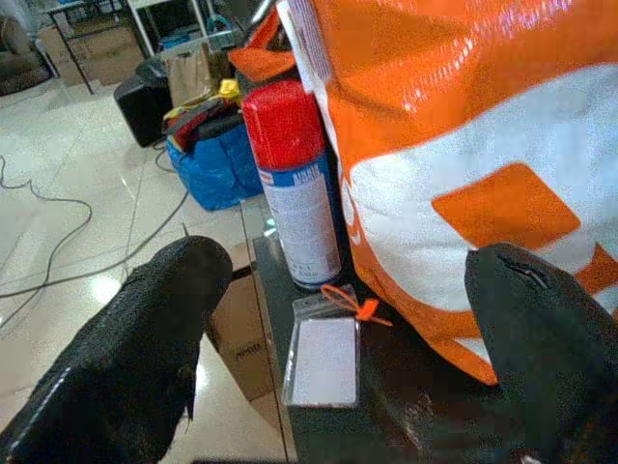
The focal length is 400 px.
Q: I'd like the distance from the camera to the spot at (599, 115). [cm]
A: 17.1 centimetres, roughly.
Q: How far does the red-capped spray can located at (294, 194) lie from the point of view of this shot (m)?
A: 0.318 metres, roughly.
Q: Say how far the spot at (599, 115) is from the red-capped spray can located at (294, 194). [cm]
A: I'd say 20.3 centimetres.
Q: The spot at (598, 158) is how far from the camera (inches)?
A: Approximately 7.1 inches.
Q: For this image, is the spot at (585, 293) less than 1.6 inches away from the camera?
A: no
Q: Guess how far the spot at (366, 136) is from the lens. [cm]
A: 21.9 centimetres, roughly.
